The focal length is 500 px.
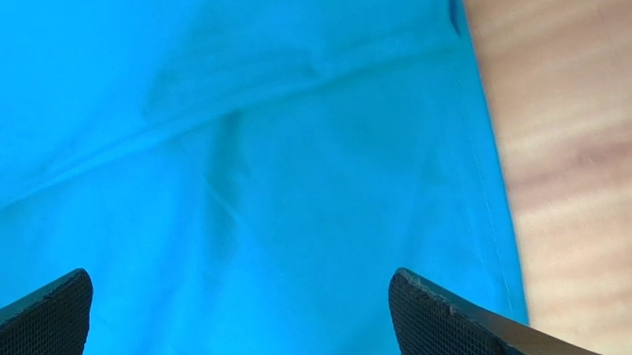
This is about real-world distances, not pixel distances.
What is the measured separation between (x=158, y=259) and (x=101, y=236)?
1.65 inches

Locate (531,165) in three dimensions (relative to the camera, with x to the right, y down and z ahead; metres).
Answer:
(0.095, -0.005, 0.238)

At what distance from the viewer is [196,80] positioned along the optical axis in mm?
265

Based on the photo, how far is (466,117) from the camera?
239 millimetres

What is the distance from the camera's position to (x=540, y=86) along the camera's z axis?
0.23m

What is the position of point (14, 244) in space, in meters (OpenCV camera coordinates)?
(-0.209, 0.045, 0.317)

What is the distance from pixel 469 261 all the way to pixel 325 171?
0.269 feet

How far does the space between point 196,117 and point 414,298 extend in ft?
0.58

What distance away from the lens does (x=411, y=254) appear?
256 mm

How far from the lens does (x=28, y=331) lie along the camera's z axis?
9.5cm

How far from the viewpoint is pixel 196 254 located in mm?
284

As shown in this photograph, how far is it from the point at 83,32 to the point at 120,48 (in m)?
0.03

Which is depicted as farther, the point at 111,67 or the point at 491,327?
the point at 111,67

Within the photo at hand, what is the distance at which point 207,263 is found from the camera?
28.3 cm

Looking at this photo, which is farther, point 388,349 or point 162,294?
point 162,294

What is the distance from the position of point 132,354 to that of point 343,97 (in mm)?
214

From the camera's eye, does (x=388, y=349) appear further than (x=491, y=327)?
Yes

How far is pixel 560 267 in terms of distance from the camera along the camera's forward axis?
0.24 metres

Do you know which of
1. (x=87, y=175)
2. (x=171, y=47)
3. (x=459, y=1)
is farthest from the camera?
(x=87, y=175)

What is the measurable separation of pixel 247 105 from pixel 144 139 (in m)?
0.07

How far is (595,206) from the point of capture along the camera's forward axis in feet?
0.77

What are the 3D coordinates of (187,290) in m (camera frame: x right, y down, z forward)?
(-0.077, 0.068, 0.289)

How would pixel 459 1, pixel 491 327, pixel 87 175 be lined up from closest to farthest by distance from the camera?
pixel 491 327, pixel 459 1, pixel 87 175
